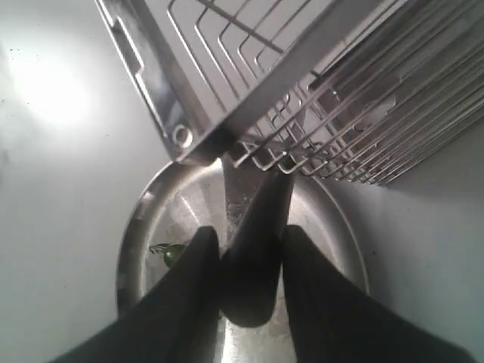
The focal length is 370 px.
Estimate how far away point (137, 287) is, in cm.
38.6
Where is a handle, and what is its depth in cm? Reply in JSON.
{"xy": [253, 242], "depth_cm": 11.2}
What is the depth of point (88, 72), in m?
0.51
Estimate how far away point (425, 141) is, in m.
0.27
